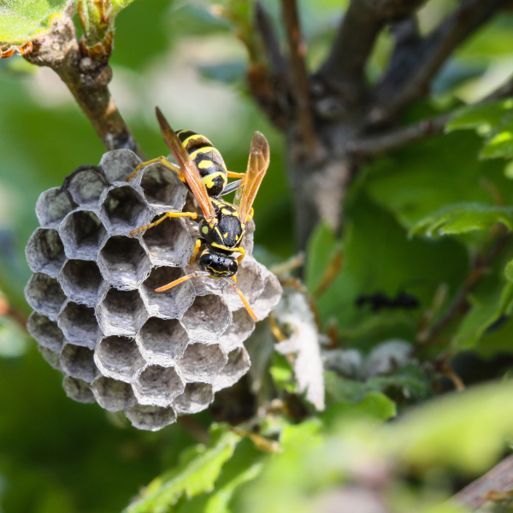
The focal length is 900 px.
1. depth from camera for the wasp at (210, 201)
9.2 centimeters.
2. The spot at pixel (346, 89): more than 7 centimeters from the lens or not?
Yes.
3. camera to the empty nest cell at (169, 297) distance pls
8.9 centimeters.
4. How far does the spot at pixel (155, 291) lie from the point of view of this shot?
8.9 centimeters.
5. Estimate depth: the spot at pixel (488, 437).
5.9 centimeters.
6. distance camera the spot at pixel (221, 244)
8.7 centimeters.
7. Roughly how far is the spot at pixel (221, 244) from the empty nest cell at (169, 297) in the actual scene?
0.7 centimeters.
